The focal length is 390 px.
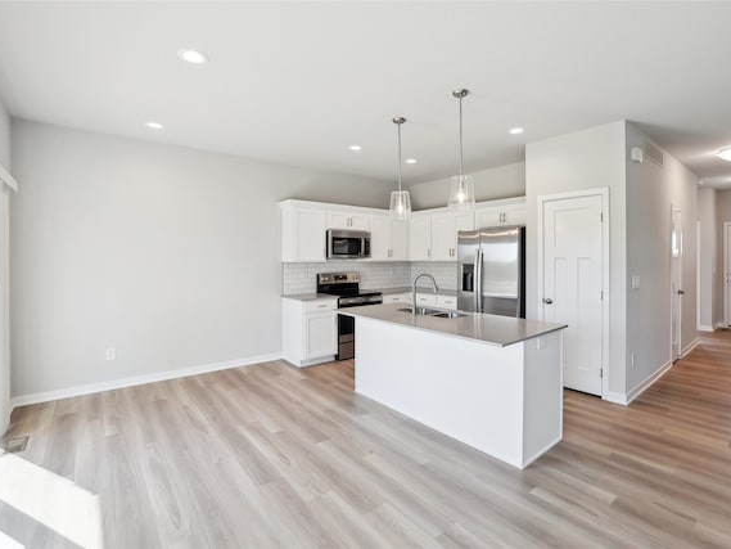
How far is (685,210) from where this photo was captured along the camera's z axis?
5156mm

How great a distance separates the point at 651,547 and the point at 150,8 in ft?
12.0

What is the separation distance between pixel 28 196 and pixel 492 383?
4.47 m

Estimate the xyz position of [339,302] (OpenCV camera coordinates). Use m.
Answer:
(-0.34, 0.38, 5.26)

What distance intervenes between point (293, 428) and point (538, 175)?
352 cm

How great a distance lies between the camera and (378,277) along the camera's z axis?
21.1ft

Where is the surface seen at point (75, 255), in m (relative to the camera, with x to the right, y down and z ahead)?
(-2.90, -0.19, 4.06)

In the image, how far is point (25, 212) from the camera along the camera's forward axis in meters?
3.82

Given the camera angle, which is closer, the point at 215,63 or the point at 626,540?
the point at 626,540

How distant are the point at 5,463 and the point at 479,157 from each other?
17.2ft

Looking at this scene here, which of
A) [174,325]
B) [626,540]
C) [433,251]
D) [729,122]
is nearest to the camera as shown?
[626,540]

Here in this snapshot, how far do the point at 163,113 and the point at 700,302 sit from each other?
9.06 metres

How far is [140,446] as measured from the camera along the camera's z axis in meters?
2.96

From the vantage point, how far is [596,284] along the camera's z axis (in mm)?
3753

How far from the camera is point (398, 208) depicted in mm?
3289

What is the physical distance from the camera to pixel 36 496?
237 centimetres

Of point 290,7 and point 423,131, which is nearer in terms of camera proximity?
point 290,7

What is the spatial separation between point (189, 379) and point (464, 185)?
3.70 m

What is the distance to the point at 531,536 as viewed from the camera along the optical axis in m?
1.90

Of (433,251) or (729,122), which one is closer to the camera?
(729,122)

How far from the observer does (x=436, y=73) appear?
2718mm

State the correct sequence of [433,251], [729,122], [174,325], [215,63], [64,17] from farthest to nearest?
1. [433,251]
2. [174,325]
3. [729,122]
4. [215,63]
5. [64,17]

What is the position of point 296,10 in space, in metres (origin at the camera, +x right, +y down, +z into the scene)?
(-0.36, -1.38, 2.07)
